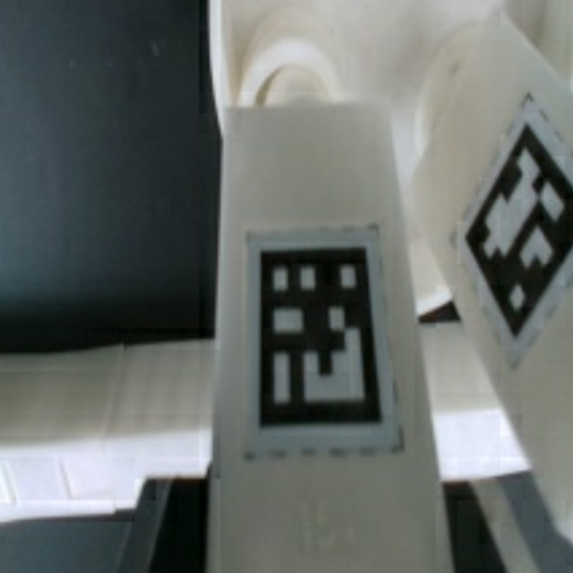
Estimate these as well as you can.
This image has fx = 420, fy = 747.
Does the point at 469,469 lie beyond 30 cm of the camera? True or false?
Answer:
false
Does the point at 173,334 lie beyond 7 cm of the camera? True or false?
Answer:
true
Does the point at 76,243 lie beyond 8.6 cm of the camera? True or false?
Answer:
true
Does the point at 421,84 lie beyond 7 cm of the camera? True or false?
Answer:
true
Does the point at 544,12 lie beyond 9 cm of the camera? True or false?
Answer:
true
Does the point at 47,507 lie beyond 20 cm of the camera? True or false?
Answer:
false
Would you say the point at 25,299 sits under 40 cm away from the camera? True or false?
Answer:
true
